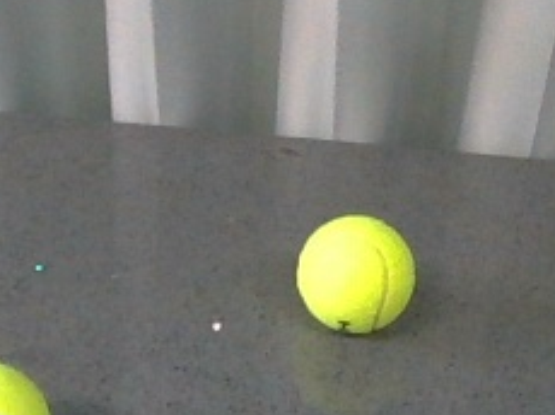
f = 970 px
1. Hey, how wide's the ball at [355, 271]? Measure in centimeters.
6.5 centimeters
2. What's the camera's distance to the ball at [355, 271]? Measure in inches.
20.8 inches
